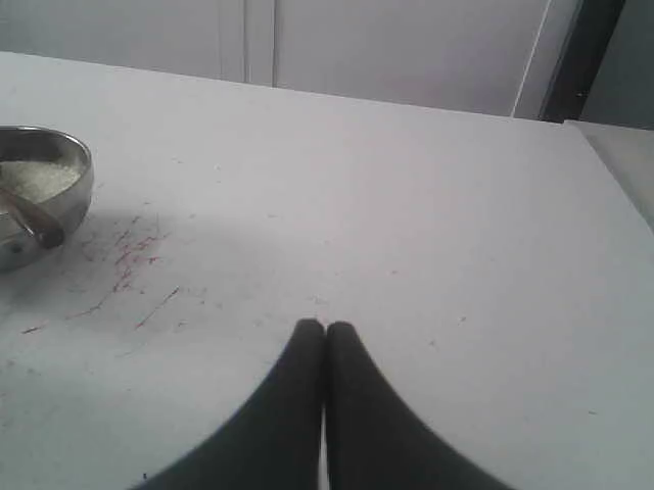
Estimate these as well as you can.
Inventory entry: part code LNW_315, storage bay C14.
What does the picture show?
A white tabletop with reddish marks, a shiny metal bowl holding something white at the left edge, and black gripper fingers at the bottom.
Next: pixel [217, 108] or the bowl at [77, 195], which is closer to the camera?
bowl at [77, 195]
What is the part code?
The part code is LNW_315.
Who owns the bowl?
Can't tell from the photo.
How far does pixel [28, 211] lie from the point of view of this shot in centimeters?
33.4
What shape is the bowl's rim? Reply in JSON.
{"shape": "round"}
